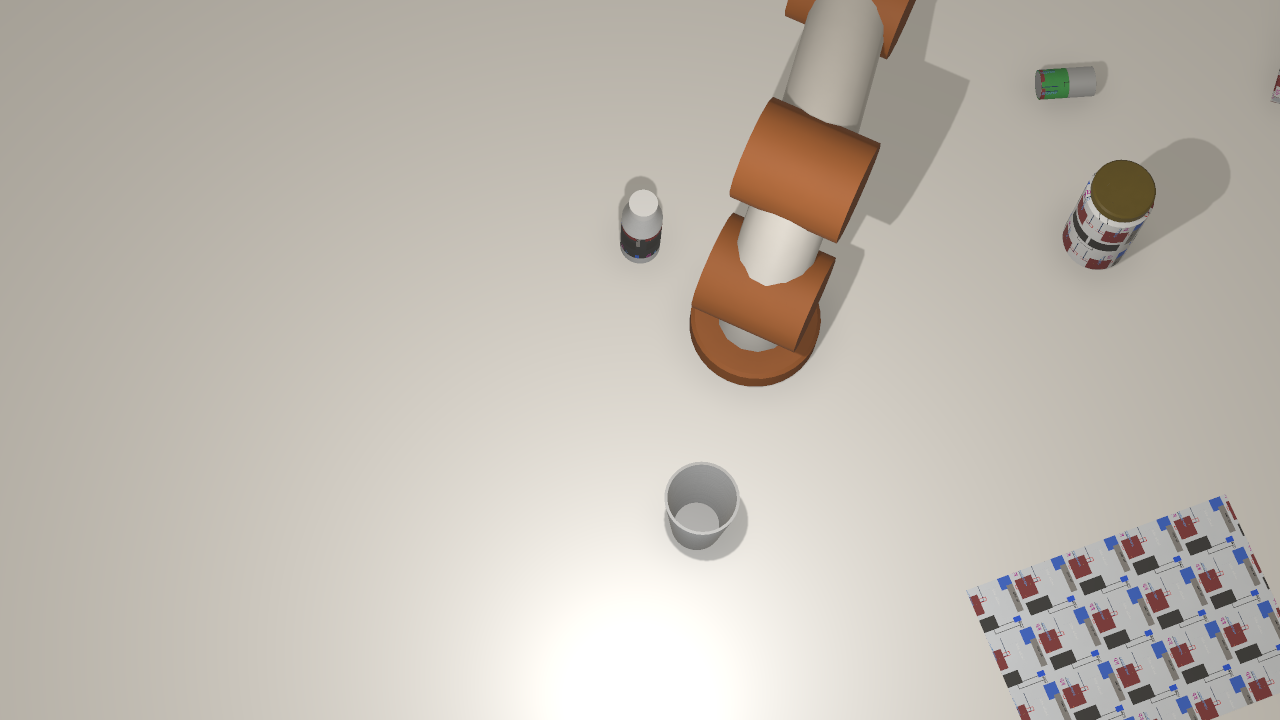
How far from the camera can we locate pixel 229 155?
2.575 metres

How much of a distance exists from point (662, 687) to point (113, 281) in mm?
726

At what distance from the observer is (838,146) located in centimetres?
225.0

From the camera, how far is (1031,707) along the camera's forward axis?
2409 millimetres

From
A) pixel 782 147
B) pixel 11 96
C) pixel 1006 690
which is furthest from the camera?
pixel 11 96

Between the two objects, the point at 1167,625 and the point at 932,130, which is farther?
the point at 932,130

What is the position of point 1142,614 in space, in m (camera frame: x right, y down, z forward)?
(0.517, 0.262, 2.444)

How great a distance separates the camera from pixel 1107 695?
95.10 inches

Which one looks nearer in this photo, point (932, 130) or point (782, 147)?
point (782, 147)

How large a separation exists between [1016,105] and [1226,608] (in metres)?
0.596

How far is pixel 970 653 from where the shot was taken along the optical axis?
2425 mm

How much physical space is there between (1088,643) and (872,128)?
1.996 feet

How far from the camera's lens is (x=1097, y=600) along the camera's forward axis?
2.447m

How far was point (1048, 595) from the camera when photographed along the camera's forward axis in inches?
96.33

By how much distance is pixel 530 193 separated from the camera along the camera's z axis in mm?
2572

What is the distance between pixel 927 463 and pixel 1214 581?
319 millimetres

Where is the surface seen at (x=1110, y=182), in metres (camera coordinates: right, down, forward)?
(0.483, -0.182, 2.436)
